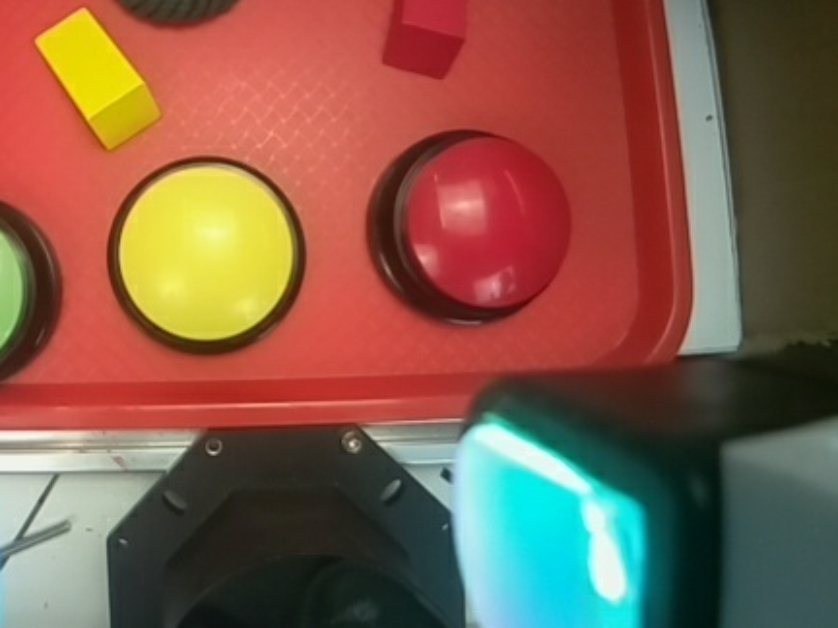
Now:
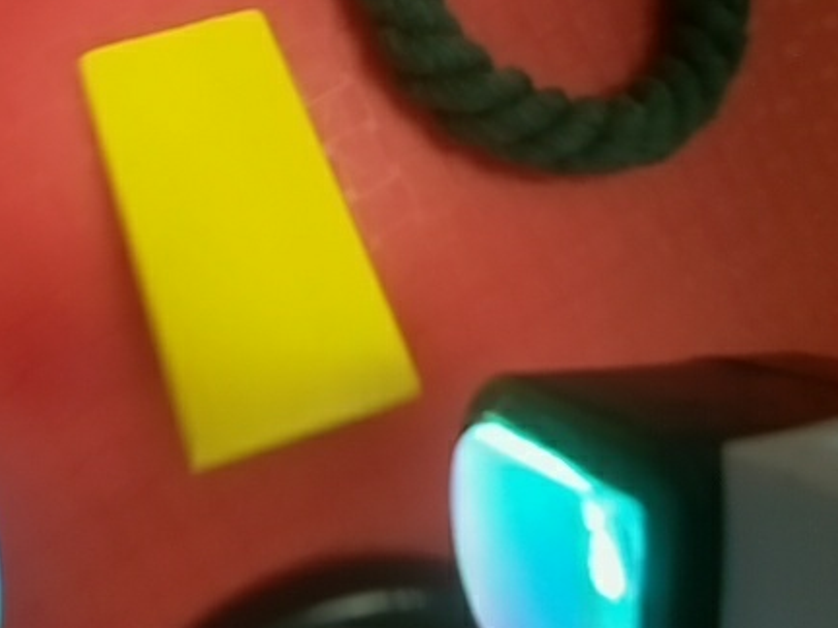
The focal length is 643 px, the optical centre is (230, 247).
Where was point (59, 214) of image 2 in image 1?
[41, 86]
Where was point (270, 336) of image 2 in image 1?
[98, 83]
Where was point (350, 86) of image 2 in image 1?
[119, 19]
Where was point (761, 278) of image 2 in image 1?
[302, 28]
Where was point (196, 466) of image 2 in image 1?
[85, 117]
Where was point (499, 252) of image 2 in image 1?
[187, 53]
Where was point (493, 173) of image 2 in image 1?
[177, 29]
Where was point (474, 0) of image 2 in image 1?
out of view
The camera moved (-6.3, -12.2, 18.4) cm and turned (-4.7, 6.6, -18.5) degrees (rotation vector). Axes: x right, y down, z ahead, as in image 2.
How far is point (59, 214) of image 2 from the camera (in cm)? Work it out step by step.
Same point in image 1: (41, 86)
Lens distortion: small
Corrected for the turn = (41, 86) rotated by (4.7, -6.6, 18.5) degrees = (27, -46)
Disparity in y = -46 - 214 = -260 px
Pixels from centre = -46 - 247 = -293 px
Depth = (focal length · move down - pixels from centre · move ahead) / disparity = (643 · (-12.2) - (-293) · 18.4) / (-260) = (-7844.6 - (-5391.2)) / (-260) = -2453.4 / (-260) = 9.4 cm
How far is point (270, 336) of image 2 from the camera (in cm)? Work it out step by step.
Same point in image 1: (98, 83)
Lens distortion: small
Corrected for the turn = (98, 83) rotated by (4.7, -6.6, 18.5) degrees = (87, -27)
Disparity in y = -27 - 336 = -363 px
Pixels from centre = -27 - 247 = -274 px
Depth = (focal length · move down - pixels from centre · move ahead) / disparity = (643 · (-12.2) - (-274) · 18.4) / (-363) = (-7844.6 - (-5041.6)) / (-363) = -2803 / (-363) = 7.7 cm
